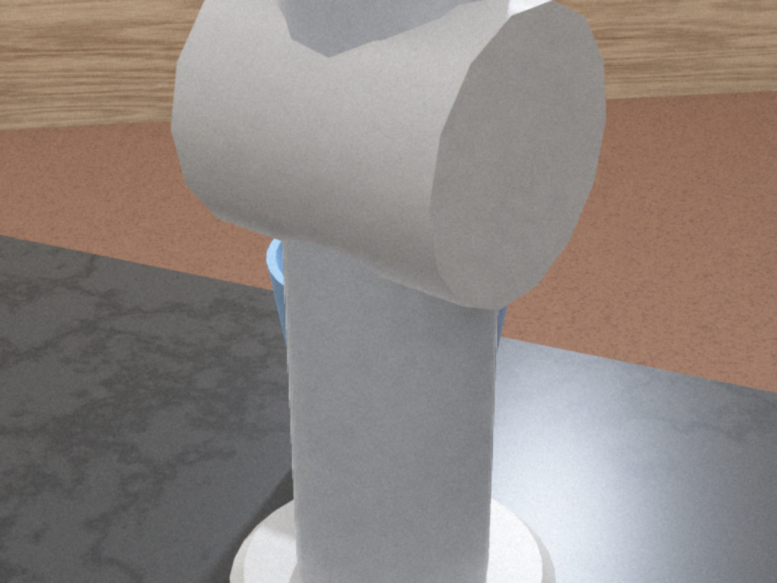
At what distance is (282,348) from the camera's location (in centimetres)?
54.5

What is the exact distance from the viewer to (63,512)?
449 millimetres

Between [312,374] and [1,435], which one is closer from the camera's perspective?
[312,374]

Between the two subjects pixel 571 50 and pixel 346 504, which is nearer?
pixel 571 50

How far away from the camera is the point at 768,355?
227.5 centimetres

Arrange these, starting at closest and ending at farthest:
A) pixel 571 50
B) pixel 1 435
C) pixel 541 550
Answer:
pixel 571 50
pixel 541 550
pixel 1 435

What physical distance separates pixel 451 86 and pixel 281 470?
0.769 ft

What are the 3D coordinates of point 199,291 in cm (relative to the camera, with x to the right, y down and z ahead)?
(-8.3, 0.0, 59.0)

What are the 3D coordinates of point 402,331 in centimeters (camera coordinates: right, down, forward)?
(0.3, 0.9, 30.8)

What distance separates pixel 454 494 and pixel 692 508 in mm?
144

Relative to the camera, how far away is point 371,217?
0.919ft

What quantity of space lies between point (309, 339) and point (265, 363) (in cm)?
21.8

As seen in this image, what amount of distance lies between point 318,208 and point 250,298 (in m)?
0.298

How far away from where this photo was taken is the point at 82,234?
271.5 cm

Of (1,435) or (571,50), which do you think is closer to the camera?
(571,50)

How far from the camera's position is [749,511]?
1.468ft

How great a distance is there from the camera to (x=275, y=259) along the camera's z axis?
441 millimetres

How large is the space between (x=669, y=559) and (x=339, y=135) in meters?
0.212

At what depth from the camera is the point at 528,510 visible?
0.448 m

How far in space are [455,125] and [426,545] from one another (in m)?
0.119

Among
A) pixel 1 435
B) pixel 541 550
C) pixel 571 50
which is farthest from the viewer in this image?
pixel 1 435

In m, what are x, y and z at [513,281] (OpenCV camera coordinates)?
(0.028, -0.002, 0.303)

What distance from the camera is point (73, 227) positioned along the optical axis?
274.3cm
